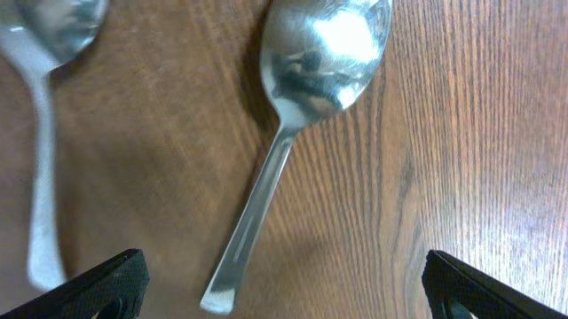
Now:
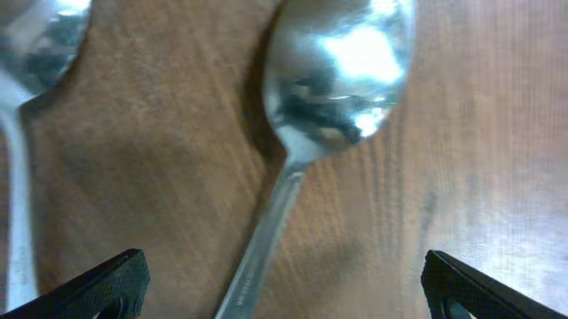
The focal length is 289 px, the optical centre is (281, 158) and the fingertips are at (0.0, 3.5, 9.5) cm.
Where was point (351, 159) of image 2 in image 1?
[336, 129]
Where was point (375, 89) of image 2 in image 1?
[356, 67]
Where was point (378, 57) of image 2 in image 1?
[360, 40]
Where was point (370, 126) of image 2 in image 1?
[351, 97]
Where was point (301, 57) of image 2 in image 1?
[293, 36]
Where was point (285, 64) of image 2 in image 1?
[279, 42]
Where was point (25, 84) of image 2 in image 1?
[52, 53]
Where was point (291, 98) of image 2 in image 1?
[283, 71]
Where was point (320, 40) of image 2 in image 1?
[310, 21]
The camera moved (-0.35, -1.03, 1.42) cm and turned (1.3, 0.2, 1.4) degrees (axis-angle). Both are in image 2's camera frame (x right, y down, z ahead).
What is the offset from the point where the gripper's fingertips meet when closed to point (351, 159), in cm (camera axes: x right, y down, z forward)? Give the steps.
Match in image 1: (336, 129)
Lens distortion: small
Corrected for the turn = (336, 129) rotated by (-1.3, -0.2, -1.4) degrees = (334, 134)
Shift in y = 134 - 159 = -25 px
Pixels from centre = 134 - 158 = -24 px
Depth = (focal length × move down - pixels from centre × move ahead) / shift = (289 × (-1.03) - (-24) × 1.42) / (-25) = (-297.67 - (-34.08)) / (-25) = -263.59 / (-25) = 10.5 cm
Right of the camera = (x - centre x) × depth / focal length = (351 - 281) × 10.5 / 289 = 2.5 cm
Down from the camera = (y - centre y) × depth / focal length = (159 - 158) × 10.5 / 289 = 0.0 cm
From the fingertips = (right, down, depth) - fingertips = (2.5, 0.0, 10.5) - (0.0, 3.5, 9.5) = (2.5, -3.5, 1.0) cm
Would the fingertips close on that exact spot? no
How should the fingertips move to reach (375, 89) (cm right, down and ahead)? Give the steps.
Match in image 1: (356, 67)
Lens distortion: small
Corrected for the turn = (356, 67) rotated by (-1.3, -0.2, -1.4) degrees = (352, 72)
Shift in x = 352 - 375 = -23 px
Pixels from centre = 352 - 281 = 71 px
Depth = (focal length × move right - pixels from centre × move ahead) / shift = (289 × (-0.35) - 71 × 1.42) / (-23) = (-101.15 - 100.82) / (-23) = -201.97 / (-23) = 8.8 cm
Right of the camera = (x - centre x) × depth / focal length = (375 - 281) × 8.8 / 289 = 2.9 cm
Down from the camera = (y - centre y) × depth / focal length = (89 - 158) × 8.8 / 289 = -2.1 cm
From the fingertips = (right, down, depth) - fingertips = (2.9, -2.1, 8.8) - (0.0, 3.5, 9.5) = (2.9, -5.6, -0.7) cm
Would the fingertips close on that exact spot? no
